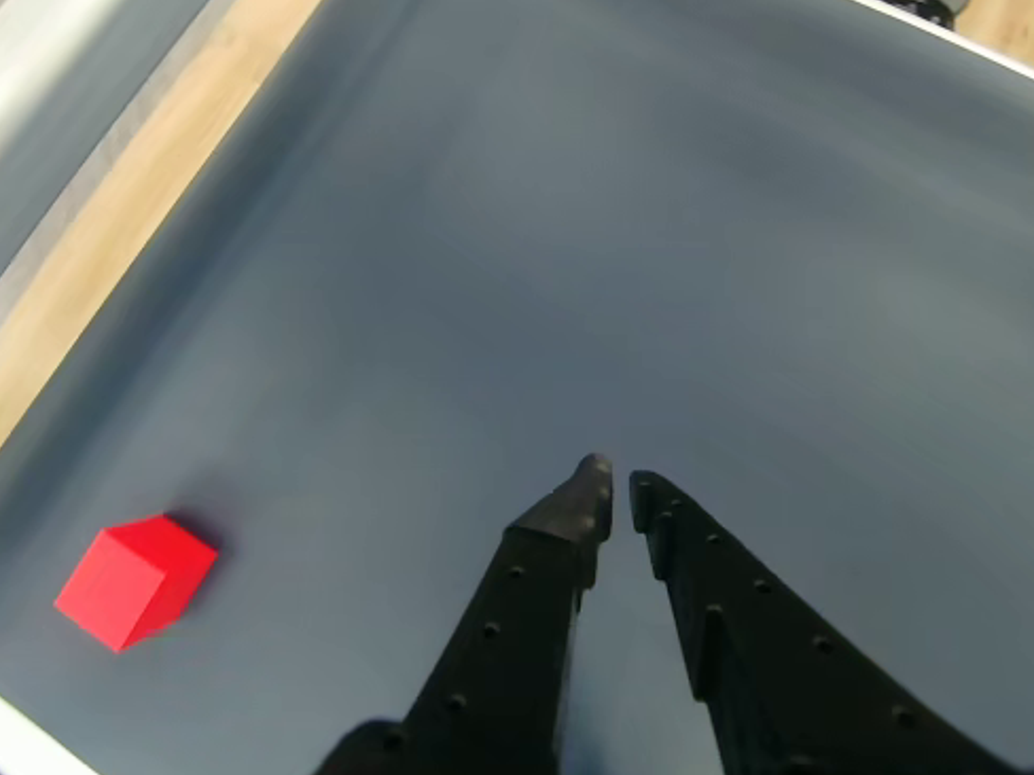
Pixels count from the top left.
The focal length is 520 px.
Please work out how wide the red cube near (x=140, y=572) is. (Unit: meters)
0.041
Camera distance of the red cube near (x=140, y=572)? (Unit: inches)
7.1
